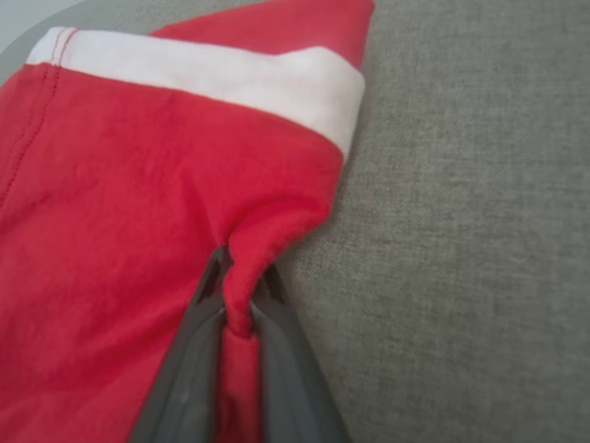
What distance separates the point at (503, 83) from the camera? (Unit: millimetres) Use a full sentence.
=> The point at (503, 83) lies at roughly 102mm from the camera.
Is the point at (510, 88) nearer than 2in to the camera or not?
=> No.
